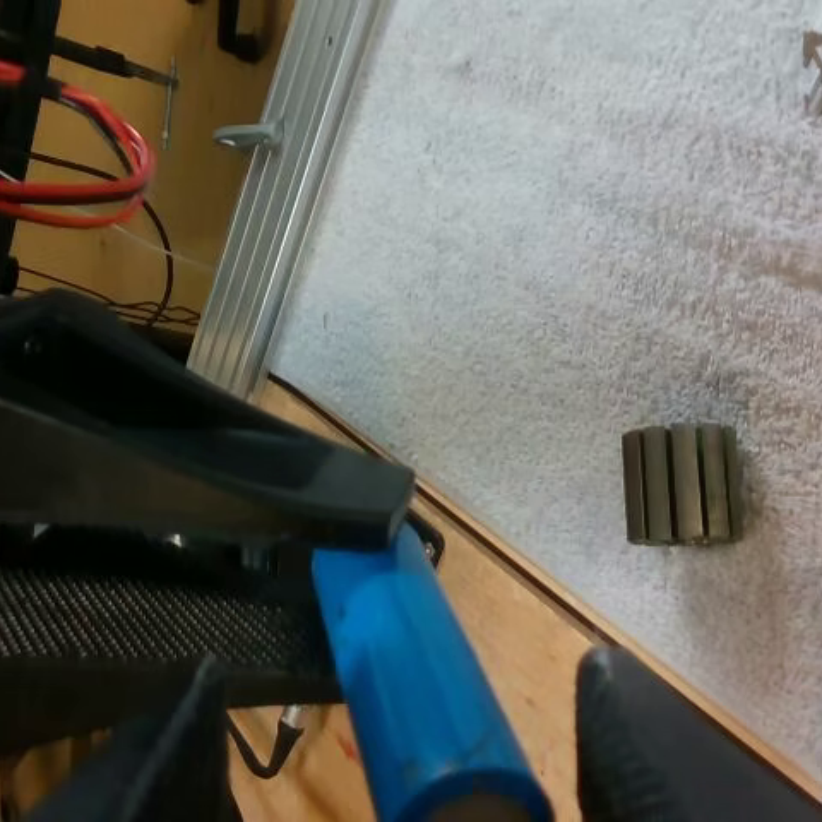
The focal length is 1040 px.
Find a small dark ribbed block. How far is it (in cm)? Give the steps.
Location: (684, 500)
Edge pixels: (678, 425), (685, 543)
Size in pixels = √((685 - 678)² + (543 - 425)²) = 118 px
Actual size ≈ 4.2 cm
Distance from the camera = focal length · actual size / size in pixels = 1040 · 4.2 / 118 = 37.0 cm
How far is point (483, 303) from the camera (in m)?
0.513
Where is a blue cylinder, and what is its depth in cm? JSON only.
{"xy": [440, 749], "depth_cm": 11.1}
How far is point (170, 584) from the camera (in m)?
0.172
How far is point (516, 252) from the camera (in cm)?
49.9
